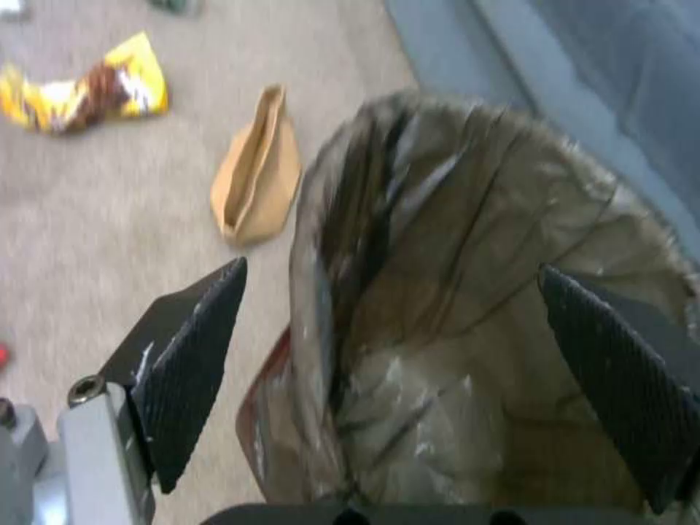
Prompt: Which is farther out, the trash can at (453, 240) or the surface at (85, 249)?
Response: the surface at (85, 249)

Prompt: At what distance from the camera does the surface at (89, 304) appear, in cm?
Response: 35.8 cm

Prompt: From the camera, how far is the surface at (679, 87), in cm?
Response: 28.8 cm

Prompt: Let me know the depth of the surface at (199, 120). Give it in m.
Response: 0.506 m

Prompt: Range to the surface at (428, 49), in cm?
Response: 66.4 cm

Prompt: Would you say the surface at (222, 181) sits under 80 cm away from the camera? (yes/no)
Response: yes

